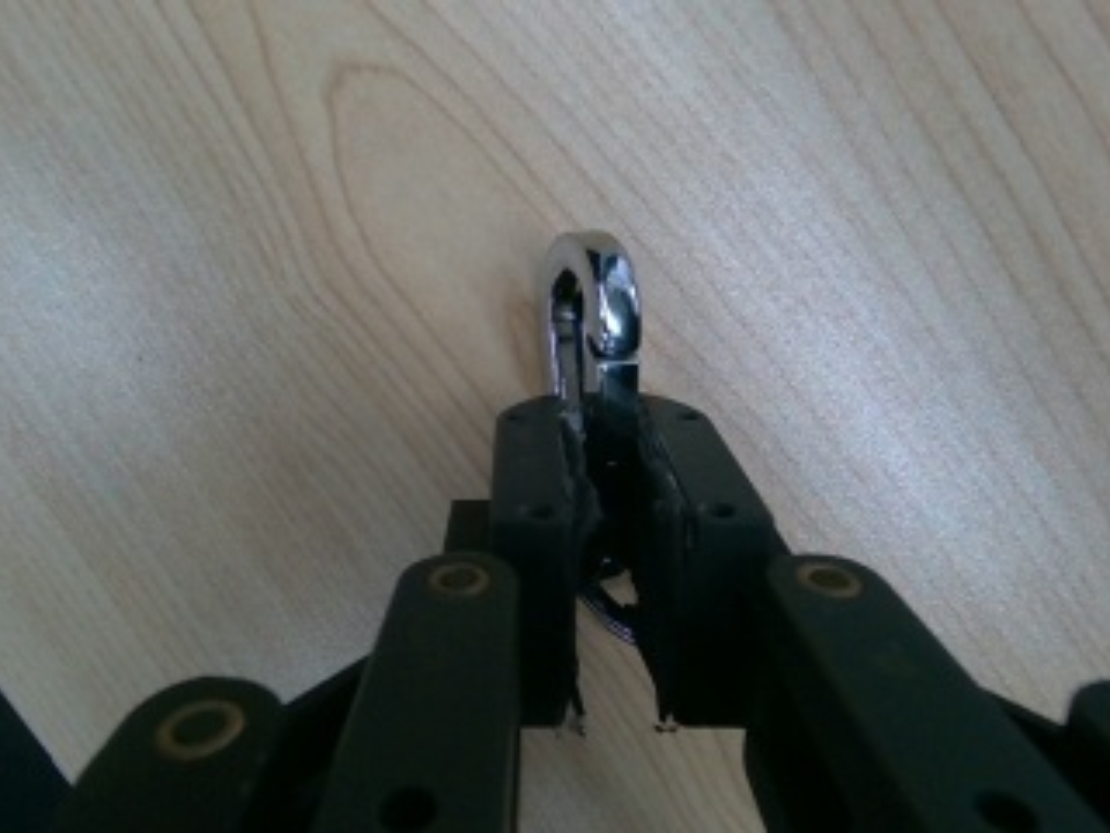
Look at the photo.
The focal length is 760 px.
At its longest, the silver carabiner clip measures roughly 0.8in.
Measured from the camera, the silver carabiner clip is 3.2in away.
